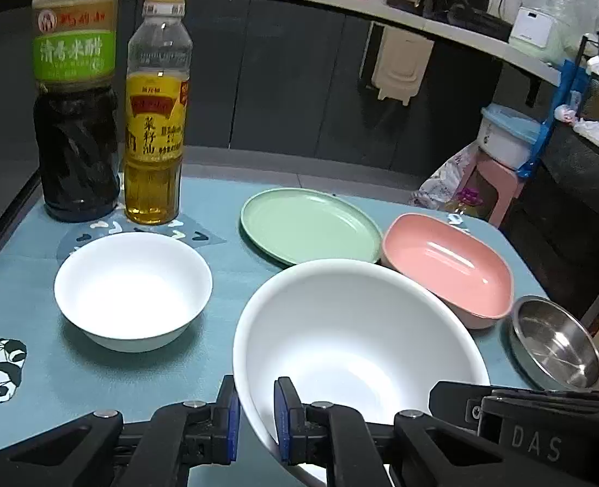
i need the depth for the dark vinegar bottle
298 mm.

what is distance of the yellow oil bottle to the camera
324 mm.

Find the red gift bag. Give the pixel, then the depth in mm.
I can't find the red gift bag in this picture.

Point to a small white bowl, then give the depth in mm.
<133, 289>, 290 mm

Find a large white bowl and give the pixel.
<356, 346>

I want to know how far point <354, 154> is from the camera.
1724 mm.

